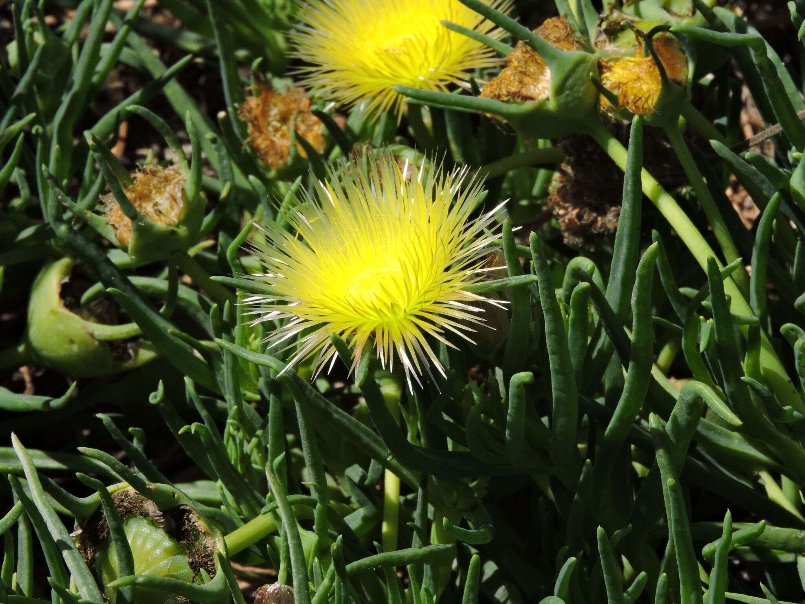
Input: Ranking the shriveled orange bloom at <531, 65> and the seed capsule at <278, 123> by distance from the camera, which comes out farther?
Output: the seed capsule
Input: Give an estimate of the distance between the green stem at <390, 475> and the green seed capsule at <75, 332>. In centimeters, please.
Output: 7.3 cm
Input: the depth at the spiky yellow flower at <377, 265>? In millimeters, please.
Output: 200 mm
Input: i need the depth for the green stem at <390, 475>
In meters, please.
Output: 0.219 m
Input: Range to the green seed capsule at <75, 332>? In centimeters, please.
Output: 24.5 cm
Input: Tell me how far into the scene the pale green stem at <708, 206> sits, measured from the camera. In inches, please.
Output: 8.4 in
